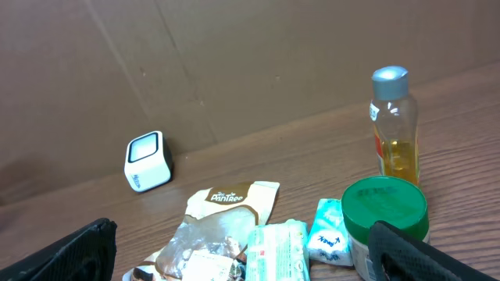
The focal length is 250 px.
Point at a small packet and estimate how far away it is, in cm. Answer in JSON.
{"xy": [329, 240], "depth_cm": 26.2}
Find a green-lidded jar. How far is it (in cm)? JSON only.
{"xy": [383, 198], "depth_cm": 21.4}
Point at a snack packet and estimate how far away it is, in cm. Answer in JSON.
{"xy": [228, 209], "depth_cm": 37.4}
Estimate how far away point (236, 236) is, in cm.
31.6
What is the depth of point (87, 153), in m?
0.710
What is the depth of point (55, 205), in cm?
65.8
